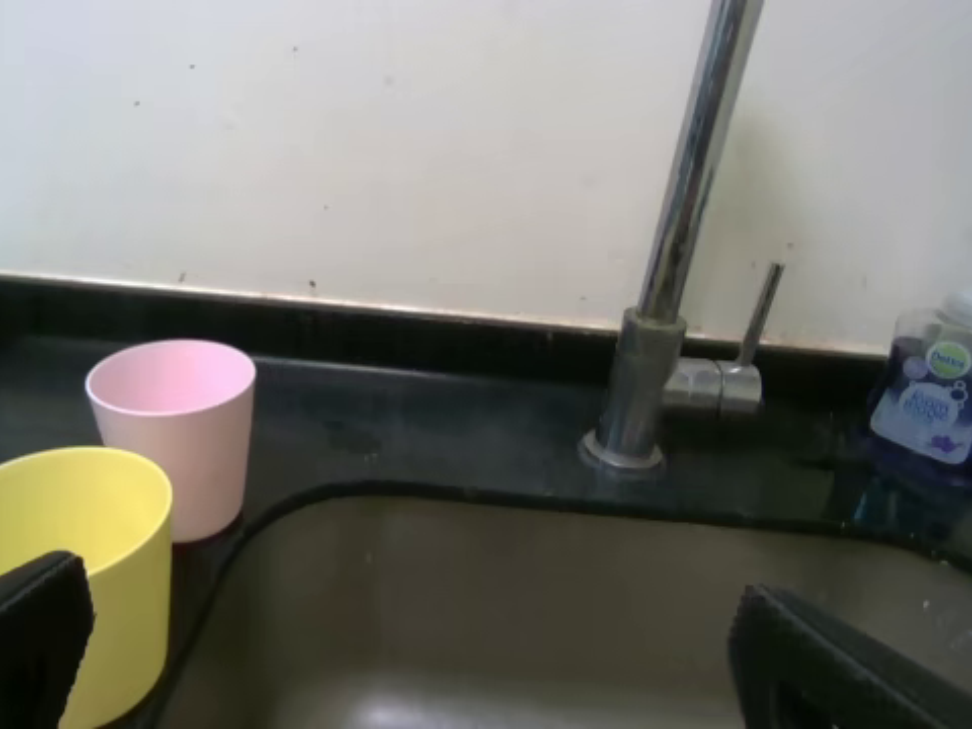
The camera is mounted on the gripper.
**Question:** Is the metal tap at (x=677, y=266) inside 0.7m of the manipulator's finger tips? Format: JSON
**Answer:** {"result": true}

